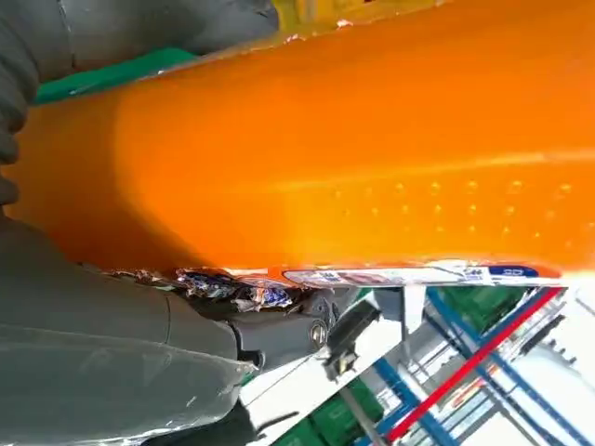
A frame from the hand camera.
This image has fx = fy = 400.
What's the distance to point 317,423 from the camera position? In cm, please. 247.1 centimeters
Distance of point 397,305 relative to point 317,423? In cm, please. 190.7 centimeters
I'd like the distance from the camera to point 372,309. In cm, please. 85.1 centimeters
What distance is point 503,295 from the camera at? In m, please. 2.744 meters
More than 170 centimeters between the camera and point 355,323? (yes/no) no
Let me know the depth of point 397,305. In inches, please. 35.0 inches
